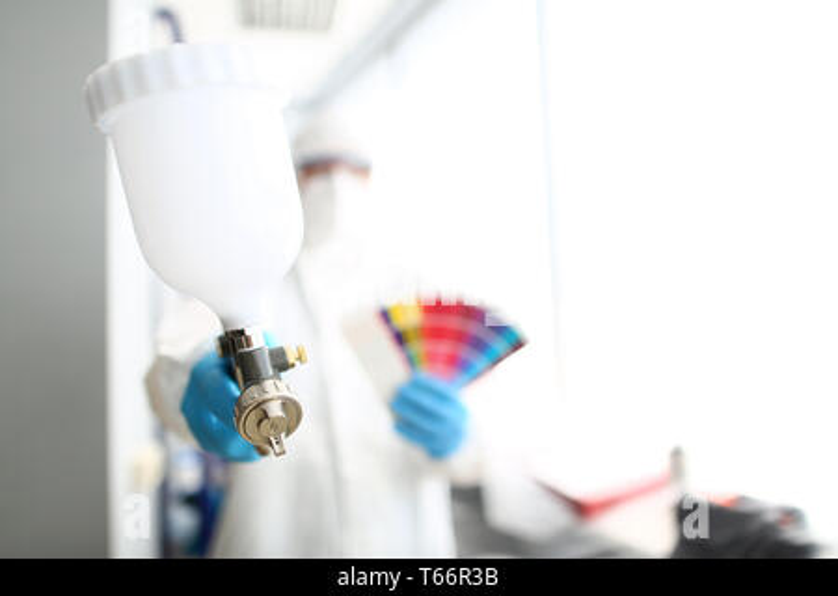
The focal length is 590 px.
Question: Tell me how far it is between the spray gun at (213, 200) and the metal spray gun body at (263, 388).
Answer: ~13.4 centimeters

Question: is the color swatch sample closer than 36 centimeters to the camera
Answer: No

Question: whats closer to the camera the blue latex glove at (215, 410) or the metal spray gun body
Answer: The metal spray gun body

